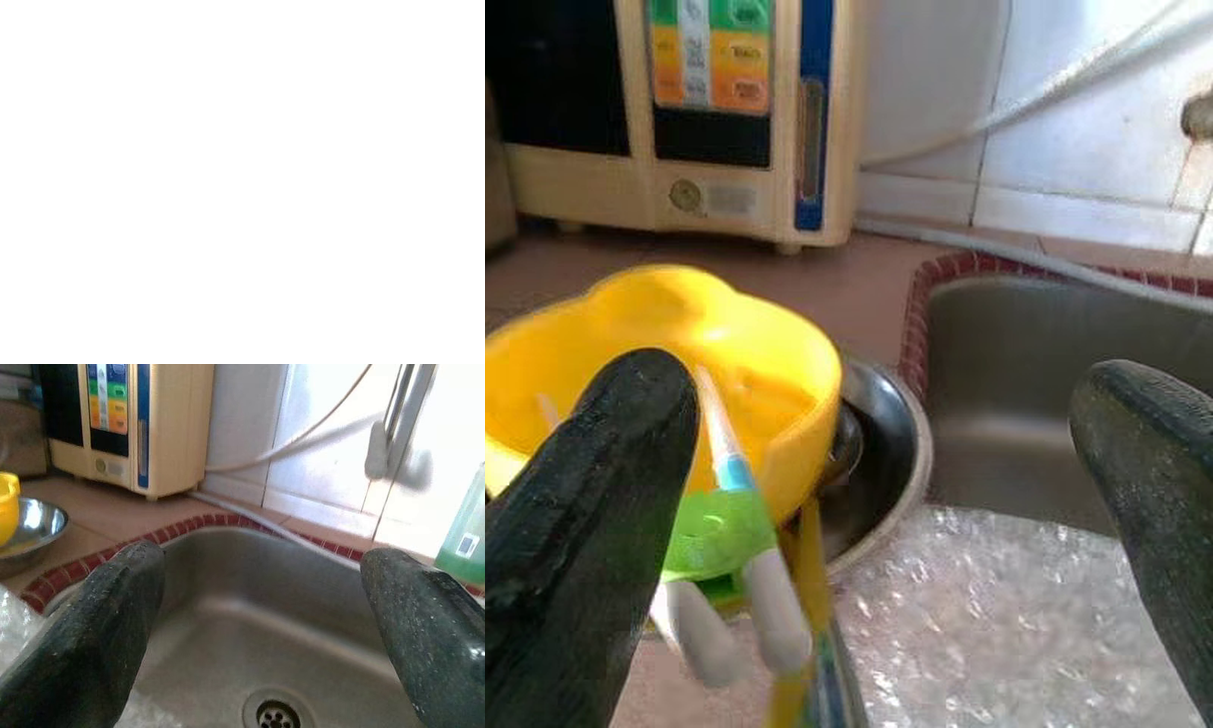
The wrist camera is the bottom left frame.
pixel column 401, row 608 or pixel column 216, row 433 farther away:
pixel column 216, row 433
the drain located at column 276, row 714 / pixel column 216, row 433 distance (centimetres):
44
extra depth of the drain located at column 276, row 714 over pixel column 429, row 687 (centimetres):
28
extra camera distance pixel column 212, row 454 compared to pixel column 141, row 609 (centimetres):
46
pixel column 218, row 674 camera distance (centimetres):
38
